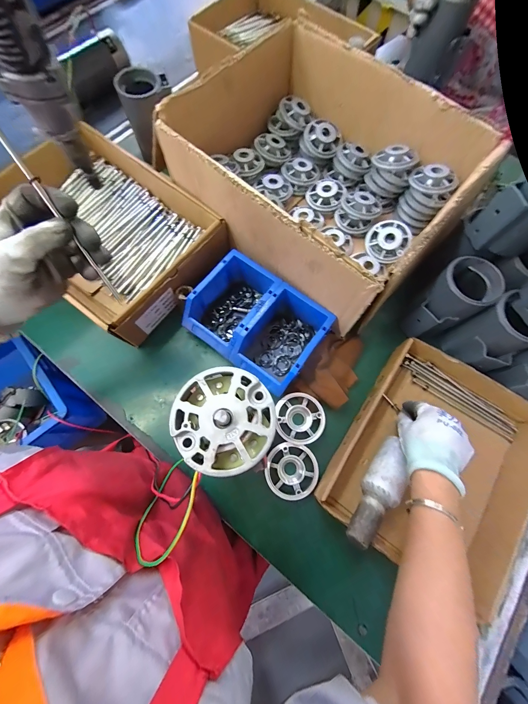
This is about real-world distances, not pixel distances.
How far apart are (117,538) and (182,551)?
59 millimetres

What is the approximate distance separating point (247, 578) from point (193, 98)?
0.801m

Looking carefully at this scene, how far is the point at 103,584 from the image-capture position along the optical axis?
7.86 inches

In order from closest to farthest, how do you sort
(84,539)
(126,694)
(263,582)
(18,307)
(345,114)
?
(126,694)
(84,539)
(18,307)
(345,114)
(263,582)

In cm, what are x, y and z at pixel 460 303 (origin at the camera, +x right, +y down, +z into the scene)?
(29.1, -7.2, 39.7)

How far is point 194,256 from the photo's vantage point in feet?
1.450

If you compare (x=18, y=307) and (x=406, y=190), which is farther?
(x=406, y=190)

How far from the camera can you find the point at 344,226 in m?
0.534

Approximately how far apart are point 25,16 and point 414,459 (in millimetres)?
505

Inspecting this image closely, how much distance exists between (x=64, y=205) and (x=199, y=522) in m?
0.356

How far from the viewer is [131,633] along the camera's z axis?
0.182m

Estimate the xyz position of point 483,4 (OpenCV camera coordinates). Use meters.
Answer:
(0.439, -0.694, 0.535)

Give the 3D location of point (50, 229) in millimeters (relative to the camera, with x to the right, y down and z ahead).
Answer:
(-185, -106, 232)

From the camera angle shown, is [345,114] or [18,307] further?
[345,114]

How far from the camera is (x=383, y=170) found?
0.499 m

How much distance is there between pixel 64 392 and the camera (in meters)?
0.606

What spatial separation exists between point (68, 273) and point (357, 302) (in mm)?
341

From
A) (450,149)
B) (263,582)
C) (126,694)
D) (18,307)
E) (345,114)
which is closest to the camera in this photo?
(126,694)

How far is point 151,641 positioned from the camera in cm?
18.3

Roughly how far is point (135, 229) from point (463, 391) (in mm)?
664

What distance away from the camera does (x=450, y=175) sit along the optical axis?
1.540ft

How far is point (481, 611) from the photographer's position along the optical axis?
339 millimetres
